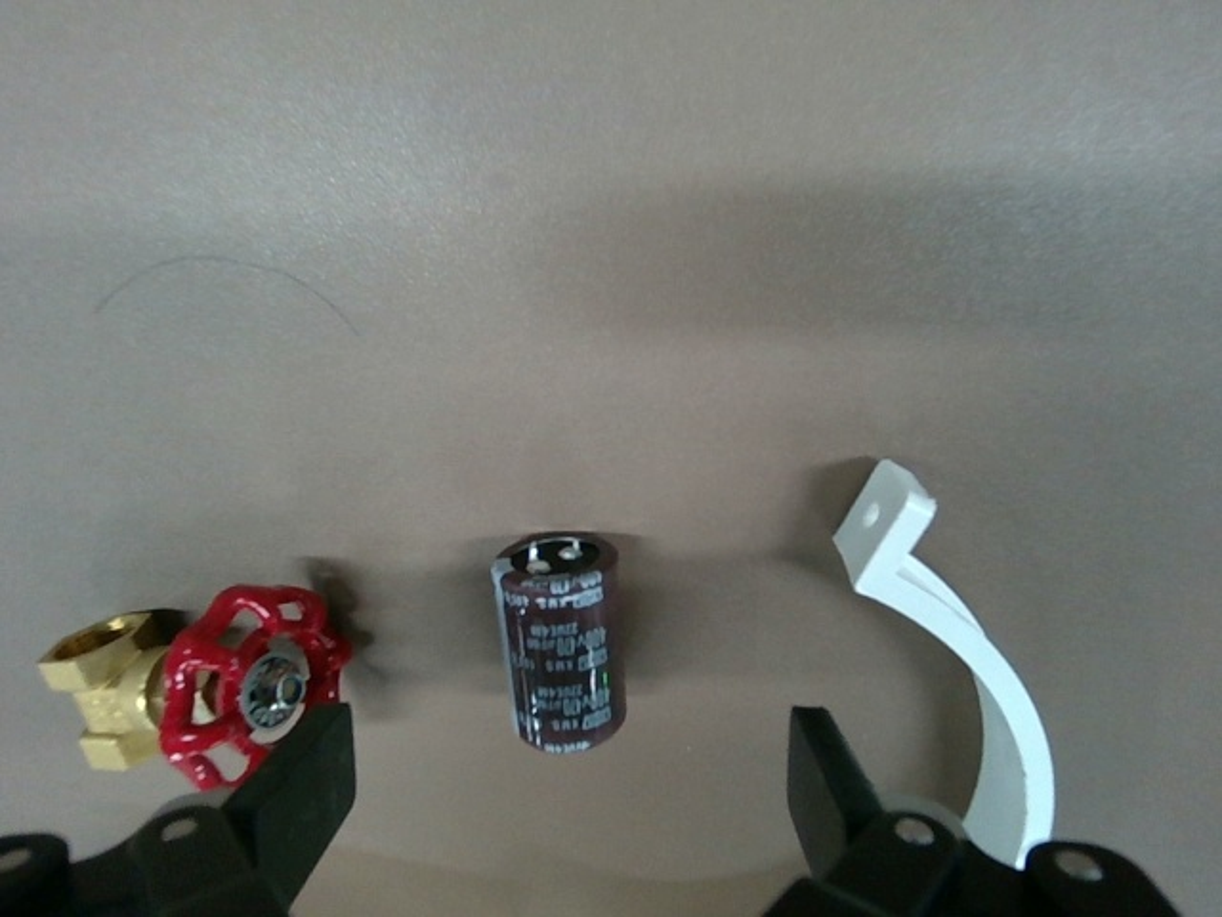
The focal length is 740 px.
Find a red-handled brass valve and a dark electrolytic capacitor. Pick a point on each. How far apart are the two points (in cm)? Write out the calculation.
Red-handled brass valve: at (222, 682), depth ≈ 16.3 cm
Dark electrolytic capacitor: at (560, 640), depth ≈ 16.8 cm
Difference in the image plane ≈ 7.5 cm
Depth difference = 16.8 - 16.3 = 0.5 cm
Distance = sqrt(difference in the image plane^2 + depth difference^2) = sqrt(7.5^2 + 0.5^2) = 7.5 cm
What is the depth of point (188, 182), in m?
0.169
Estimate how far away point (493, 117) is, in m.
0.162
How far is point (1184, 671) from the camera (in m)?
0.196
